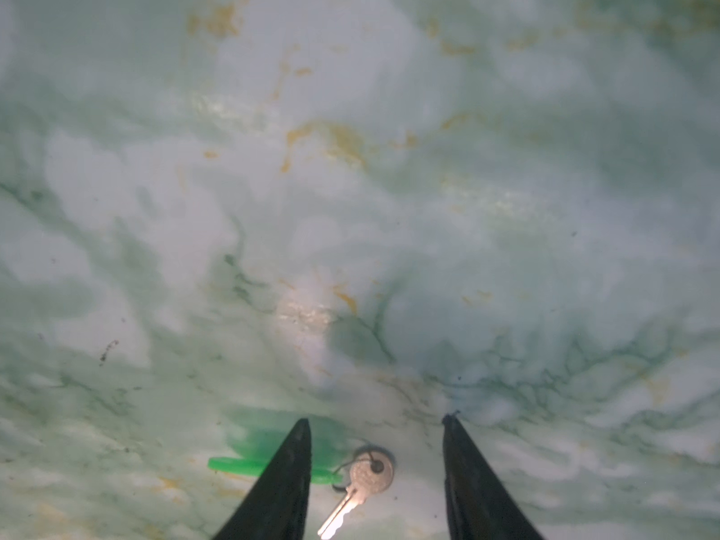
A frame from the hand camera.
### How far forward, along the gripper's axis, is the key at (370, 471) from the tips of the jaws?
0.9 cm

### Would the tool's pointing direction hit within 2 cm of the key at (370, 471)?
No

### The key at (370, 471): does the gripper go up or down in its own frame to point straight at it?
Down

